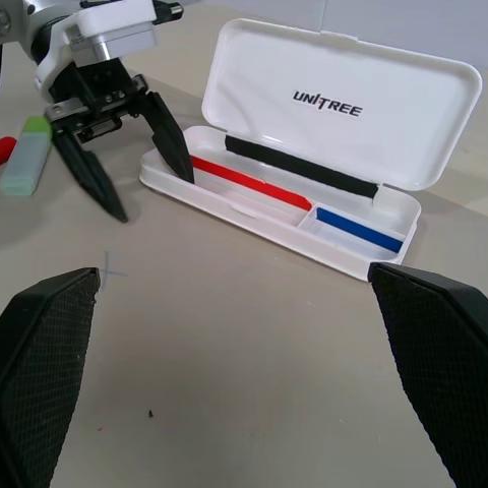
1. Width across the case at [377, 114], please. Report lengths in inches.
Around 8 in, I'd say.
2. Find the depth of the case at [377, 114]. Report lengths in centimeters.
Depth: 30 cm.
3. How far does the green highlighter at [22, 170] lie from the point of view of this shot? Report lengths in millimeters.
It's roughly 318 mm from the lens.
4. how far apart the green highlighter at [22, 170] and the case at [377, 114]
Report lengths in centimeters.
About 28 cm.
